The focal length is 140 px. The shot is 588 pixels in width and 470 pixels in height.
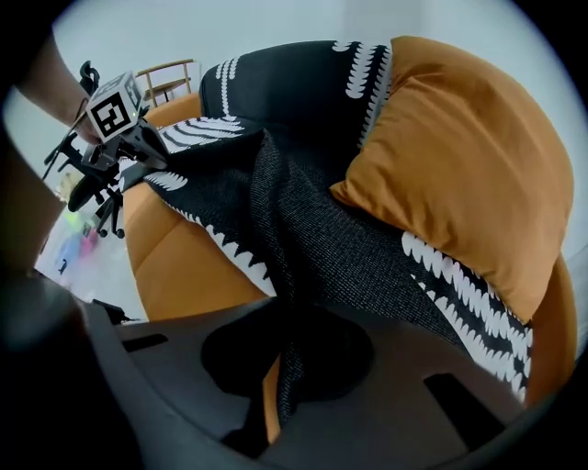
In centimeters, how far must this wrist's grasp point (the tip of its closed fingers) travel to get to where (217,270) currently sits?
8.4

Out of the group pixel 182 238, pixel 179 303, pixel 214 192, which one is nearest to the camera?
pixel 179 303

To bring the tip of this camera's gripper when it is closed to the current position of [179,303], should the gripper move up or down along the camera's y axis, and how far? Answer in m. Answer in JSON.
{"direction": "down", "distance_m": 0.028}

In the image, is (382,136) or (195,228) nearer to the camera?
(382,136)

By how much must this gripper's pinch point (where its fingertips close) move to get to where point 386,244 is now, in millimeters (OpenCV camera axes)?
(114, -35, 37)

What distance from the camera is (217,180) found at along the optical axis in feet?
0.68

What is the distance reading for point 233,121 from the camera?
0.46 meters

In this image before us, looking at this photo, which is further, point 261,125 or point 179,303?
point 261,125

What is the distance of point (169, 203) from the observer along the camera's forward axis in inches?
7.24

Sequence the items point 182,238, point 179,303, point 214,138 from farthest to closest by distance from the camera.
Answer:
1. point 214,138
2. point 182,238
3. point 179,303

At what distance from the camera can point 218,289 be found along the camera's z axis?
126mm

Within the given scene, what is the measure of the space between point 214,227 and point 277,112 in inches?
18.00

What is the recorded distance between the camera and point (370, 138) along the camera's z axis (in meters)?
0.15

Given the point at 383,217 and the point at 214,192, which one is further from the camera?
the point at 214,192

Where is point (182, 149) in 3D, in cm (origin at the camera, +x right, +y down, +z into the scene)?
(-31.5, -22.6, 29.4)

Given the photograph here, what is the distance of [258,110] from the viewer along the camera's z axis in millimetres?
411

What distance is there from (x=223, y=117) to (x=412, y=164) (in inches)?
31.19

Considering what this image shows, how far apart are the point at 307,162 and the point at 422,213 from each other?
0.21 m

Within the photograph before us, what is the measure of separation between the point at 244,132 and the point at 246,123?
5.24 inches

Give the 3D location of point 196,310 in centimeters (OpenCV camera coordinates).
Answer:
(-10.1, 8.4, 11.3)

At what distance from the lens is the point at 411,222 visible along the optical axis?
12.9 cm

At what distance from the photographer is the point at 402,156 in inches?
4.48

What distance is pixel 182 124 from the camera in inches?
19.27

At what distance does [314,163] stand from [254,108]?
418 mm

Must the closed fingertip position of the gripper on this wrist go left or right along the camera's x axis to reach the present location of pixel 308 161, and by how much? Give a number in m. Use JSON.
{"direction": "right", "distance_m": 0.035}

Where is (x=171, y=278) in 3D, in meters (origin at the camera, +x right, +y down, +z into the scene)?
(-0.149, 0.060, 0.130)

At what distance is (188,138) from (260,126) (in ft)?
0.83
